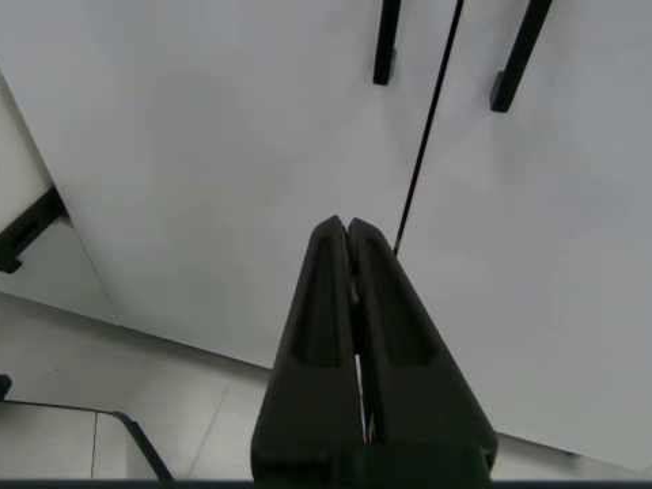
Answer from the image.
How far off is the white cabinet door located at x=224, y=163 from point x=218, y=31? About 0.119 meters.
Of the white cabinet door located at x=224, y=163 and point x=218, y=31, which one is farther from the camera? The white cabinet door located at x=224, y=163.
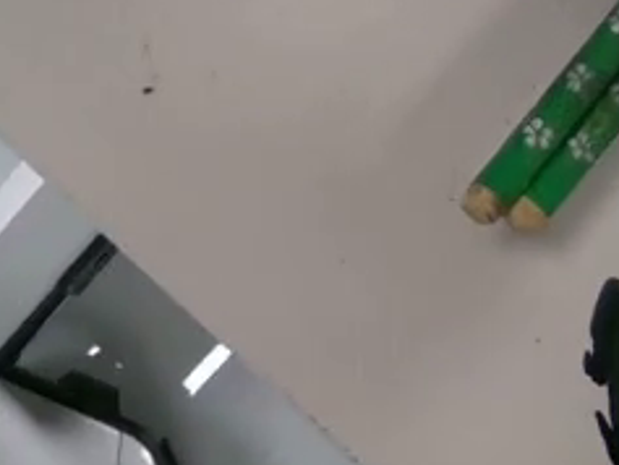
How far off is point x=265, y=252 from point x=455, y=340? About 0.043 meters.
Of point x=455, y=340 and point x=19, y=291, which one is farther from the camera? Point x=19, y=291.
